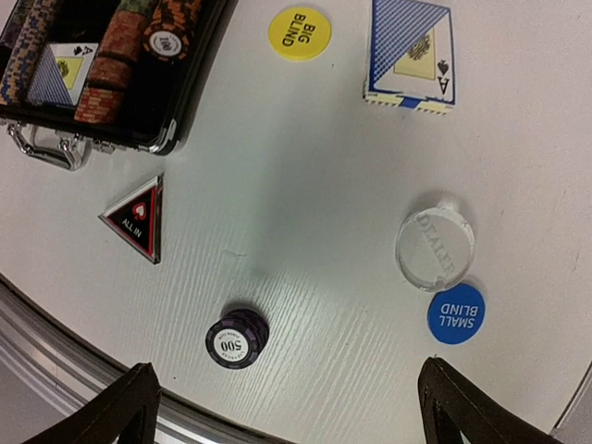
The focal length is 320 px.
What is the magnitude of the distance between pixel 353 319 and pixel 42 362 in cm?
33.8

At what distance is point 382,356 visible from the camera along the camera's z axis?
0.23m

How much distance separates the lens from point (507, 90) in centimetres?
20.9

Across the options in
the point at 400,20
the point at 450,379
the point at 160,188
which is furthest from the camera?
the point at 160,188

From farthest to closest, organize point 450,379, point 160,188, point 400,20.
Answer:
point 160,188 → point 400,20 → point 450,379

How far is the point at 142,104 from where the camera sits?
8.82 inches

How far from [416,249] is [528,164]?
126mm

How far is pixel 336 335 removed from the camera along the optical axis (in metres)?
0.23

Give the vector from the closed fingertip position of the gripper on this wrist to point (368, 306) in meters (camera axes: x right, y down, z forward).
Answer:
(0.060, 0.011, 0.136)

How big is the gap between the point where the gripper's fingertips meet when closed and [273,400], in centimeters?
17.8

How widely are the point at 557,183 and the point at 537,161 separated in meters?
0.03

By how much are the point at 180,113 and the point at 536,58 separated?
0.32 metres

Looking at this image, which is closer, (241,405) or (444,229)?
(444,229)

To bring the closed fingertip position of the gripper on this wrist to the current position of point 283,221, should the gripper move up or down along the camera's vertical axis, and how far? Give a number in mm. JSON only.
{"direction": "up", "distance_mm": 53}

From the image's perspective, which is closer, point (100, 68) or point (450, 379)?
point (450, 379)

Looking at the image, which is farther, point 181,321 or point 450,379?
point 181,321

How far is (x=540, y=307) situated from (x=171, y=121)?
33.7 cm

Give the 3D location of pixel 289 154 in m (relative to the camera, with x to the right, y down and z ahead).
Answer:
(0.000, -0.051, 0.231)

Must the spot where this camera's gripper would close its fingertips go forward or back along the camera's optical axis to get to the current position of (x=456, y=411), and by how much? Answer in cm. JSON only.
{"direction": "back", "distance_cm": 2.6}

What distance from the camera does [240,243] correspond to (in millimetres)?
238

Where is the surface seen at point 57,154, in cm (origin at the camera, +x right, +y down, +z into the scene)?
(-22.7, -6.7, 25.0)

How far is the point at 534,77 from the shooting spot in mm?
205

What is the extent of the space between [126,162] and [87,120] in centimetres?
5.4

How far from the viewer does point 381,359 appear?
23.0 cm

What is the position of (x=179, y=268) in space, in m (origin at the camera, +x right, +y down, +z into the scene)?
(-0.088, 0.037, 0.244)

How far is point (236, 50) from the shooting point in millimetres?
232

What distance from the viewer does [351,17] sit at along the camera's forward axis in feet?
0.73
